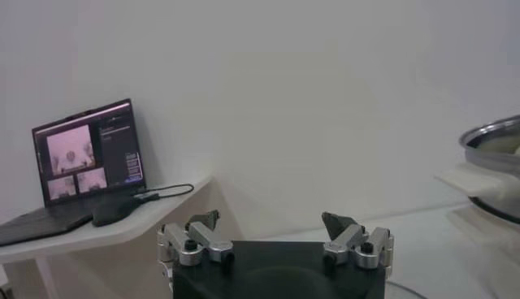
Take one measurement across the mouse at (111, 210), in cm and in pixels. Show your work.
Actual size ≈ 8.5 cm
Opposite edges: (93, 220), (136, 199)
Size in the image = sqrt((136 - 93)^2 + (220 - 199)^2) = 48 px
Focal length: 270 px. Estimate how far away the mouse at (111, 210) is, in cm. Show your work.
Distance = focal length * actual size / size in the image = 270 * 8.5 / 48 = 47.8 cm
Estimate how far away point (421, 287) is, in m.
0.419
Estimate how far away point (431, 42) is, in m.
0.587
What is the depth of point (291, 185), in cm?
69.9
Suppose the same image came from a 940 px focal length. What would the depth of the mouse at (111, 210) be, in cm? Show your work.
Distance = focal length * actual size / size in the image = 940 * 8.5 / 48 = 166.5 cm
